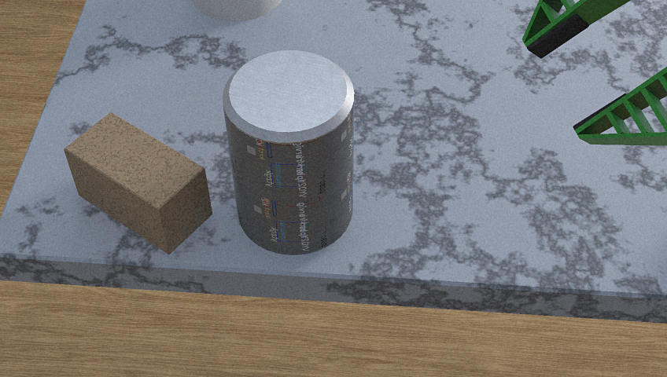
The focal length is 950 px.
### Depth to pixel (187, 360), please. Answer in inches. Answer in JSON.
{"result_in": 62.2}

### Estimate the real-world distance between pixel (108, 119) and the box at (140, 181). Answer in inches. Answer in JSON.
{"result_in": 2.3}

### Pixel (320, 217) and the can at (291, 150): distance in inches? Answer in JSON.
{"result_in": 2.6}

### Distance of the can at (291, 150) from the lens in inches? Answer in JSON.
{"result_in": 20.2}

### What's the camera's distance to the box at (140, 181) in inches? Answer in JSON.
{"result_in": 22.4}

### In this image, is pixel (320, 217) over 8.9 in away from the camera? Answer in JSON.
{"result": true}

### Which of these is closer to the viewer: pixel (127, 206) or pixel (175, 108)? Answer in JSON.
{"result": "pixel (127, 206)"}

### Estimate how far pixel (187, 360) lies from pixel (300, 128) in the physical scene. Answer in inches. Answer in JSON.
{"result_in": 44.9}

